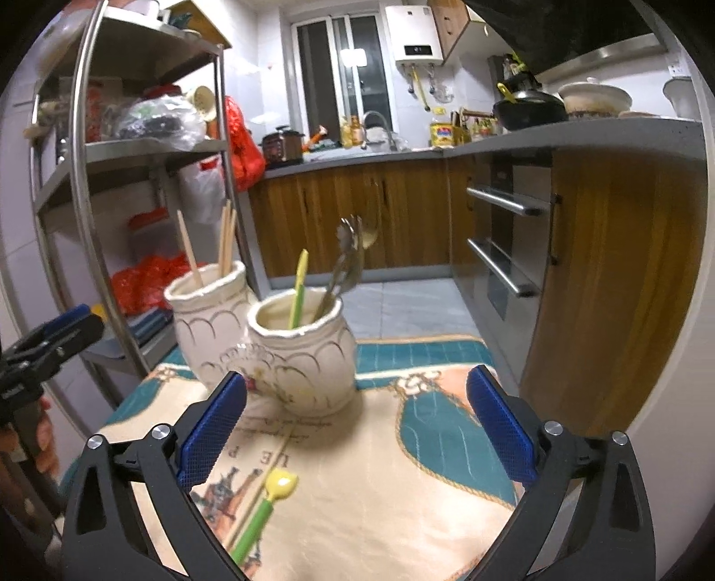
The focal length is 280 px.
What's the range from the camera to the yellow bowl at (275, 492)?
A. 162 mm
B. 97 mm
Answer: A
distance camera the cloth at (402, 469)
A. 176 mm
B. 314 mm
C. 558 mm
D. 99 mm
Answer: A
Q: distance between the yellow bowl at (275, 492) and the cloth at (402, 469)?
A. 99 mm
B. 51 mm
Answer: A
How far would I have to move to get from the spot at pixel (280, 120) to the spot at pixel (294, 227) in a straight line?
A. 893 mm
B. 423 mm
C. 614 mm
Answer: A
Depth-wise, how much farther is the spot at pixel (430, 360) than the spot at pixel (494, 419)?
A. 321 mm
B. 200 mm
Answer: B
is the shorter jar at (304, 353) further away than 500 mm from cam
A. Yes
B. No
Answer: B
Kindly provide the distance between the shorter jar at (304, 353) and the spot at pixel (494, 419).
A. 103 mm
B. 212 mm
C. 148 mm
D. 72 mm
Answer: C
